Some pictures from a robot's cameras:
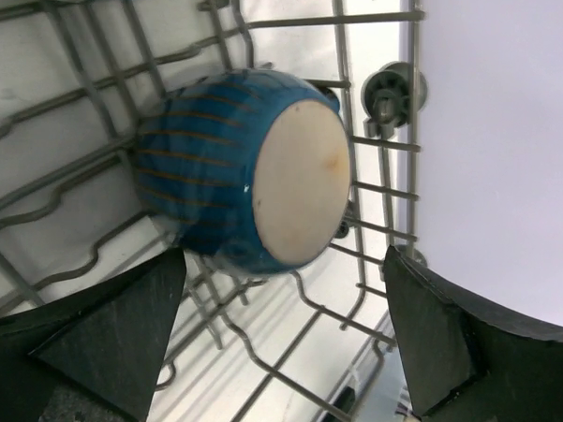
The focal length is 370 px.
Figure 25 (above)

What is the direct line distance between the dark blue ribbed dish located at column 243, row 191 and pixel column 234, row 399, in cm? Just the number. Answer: 20.9
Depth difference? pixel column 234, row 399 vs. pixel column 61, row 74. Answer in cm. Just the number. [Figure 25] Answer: 13.8
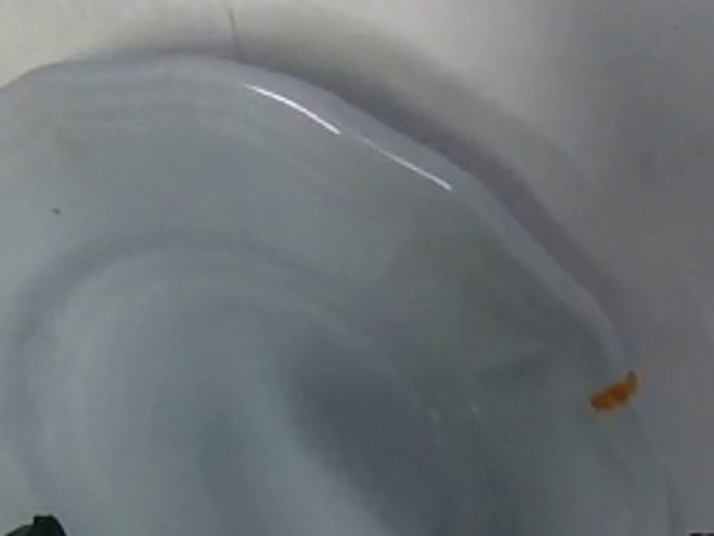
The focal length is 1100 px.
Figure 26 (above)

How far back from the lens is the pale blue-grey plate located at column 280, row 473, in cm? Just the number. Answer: 20.4
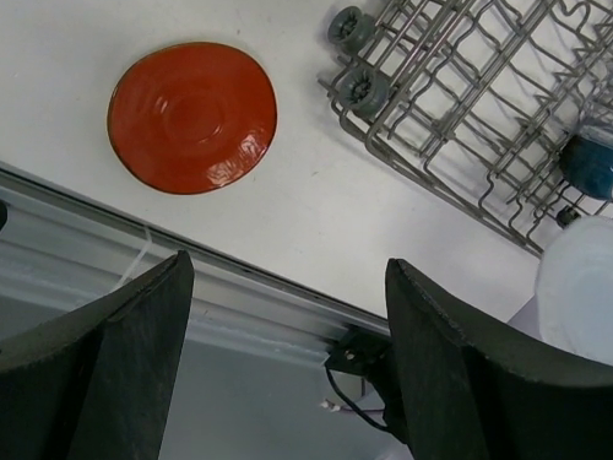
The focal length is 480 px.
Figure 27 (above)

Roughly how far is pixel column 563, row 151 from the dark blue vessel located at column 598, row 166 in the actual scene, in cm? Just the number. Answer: 4.9
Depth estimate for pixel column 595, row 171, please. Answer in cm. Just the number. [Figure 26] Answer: 15.4
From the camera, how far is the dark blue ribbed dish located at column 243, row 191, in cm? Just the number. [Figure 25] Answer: 12.6
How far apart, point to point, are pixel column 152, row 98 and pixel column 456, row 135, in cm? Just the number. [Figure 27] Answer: 30.8
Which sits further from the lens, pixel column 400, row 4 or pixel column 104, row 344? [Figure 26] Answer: pixel column 104, row 344
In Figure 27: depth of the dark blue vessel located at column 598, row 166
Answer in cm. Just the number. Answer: 53.7
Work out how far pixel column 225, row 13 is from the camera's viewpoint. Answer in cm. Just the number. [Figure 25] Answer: 18.2
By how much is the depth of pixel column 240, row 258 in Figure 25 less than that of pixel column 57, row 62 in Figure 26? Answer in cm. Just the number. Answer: 4.0
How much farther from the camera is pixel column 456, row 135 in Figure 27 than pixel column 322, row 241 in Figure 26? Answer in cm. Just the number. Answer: 31.2
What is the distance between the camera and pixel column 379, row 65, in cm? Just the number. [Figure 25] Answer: 31.8
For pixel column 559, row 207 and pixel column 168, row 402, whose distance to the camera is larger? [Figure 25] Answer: pixel column 559, row 207
